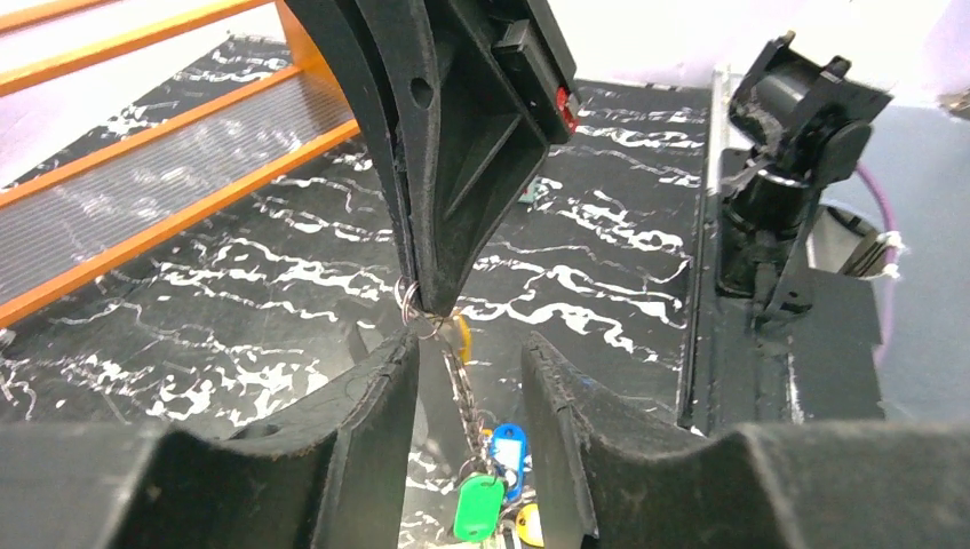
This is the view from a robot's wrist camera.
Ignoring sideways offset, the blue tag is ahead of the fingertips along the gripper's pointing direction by 37mm.
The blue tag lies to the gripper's right.
